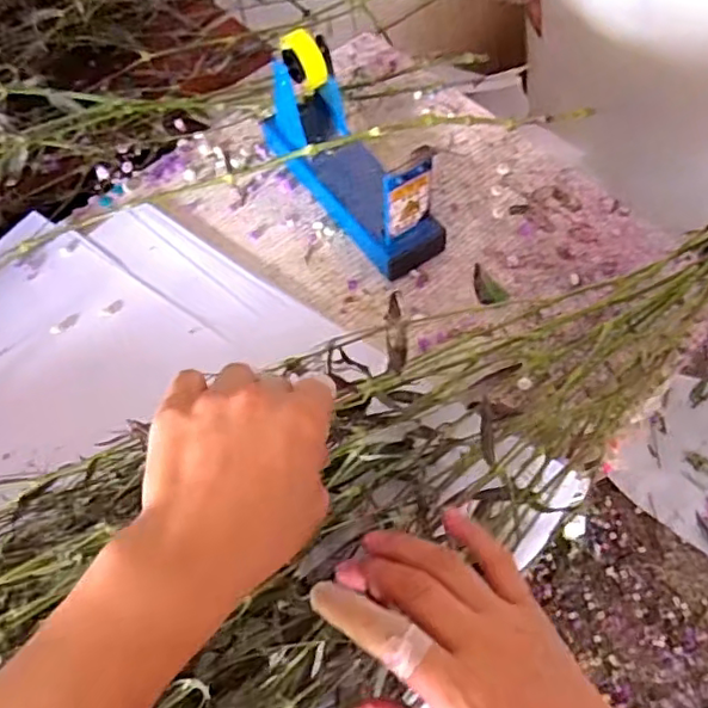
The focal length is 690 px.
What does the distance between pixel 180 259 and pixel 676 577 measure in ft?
2.93

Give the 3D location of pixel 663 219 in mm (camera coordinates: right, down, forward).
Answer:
(569, -248, 1248)

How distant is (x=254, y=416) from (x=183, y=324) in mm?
276

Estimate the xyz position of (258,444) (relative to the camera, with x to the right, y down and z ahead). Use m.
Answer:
(-0.042, 0.040, 0.309)

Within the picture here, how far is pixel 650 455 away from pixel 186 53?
903 mm

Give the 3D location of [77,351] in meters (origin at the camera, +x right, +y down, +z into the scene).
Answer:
(-0.225, -0.002, 0.573)

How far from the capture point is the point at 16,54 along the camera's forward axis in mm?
623

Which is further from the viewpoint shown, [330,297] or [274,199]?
[274,199]

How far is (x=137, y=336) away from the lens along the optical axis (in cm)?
57.2

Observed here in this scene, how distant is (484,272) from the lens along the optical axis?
0.59 meters

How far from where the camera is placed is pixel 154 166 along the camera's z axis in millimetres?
679

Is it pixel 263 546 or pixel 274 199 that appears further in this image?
pixel 274 199

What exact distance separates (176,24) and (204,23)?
0.03m

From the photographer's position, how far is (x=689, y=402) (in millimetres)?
1169

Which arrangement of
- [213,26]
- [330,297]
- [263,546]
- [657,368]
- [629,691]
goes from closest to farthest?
[263,546] < [657,368] < [330,297] < [213,26] < [629,691]

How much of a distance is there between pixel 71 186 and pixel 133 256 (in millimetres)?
102

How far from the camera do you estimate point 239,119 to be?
2.300ft

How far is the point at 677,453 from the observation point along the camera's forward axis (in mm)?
1132

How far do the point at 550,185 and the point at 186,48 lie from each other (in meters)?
0.39

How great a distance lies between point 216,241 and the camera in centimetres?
62.8

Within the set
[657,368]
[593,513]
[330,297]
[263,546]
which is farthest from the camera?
[593,513]

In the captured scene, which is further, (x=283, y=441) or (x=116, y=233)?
(x=116, y=233)

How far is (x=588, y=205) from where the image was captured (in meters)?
0.63
